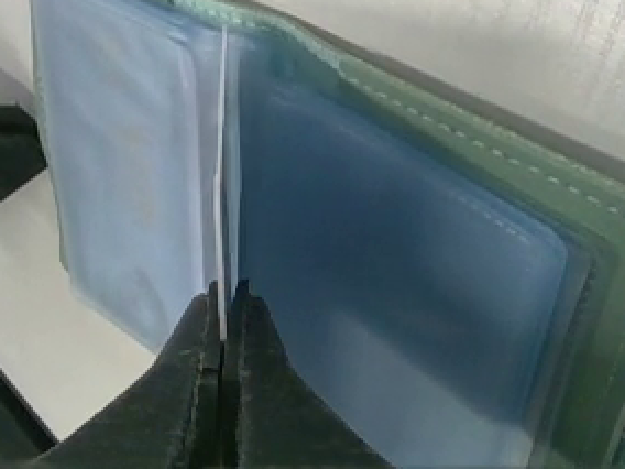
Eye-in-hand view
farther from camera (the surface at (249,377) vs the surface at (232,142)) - The surface at (232,142)
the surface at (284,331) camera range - 17.6 cm
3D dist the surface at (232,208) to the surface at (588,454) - 7.9 cm
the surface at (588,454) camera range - 13.5 cm
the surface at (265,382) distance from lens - 10.1 cm
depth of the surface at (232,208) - 17.1 cm
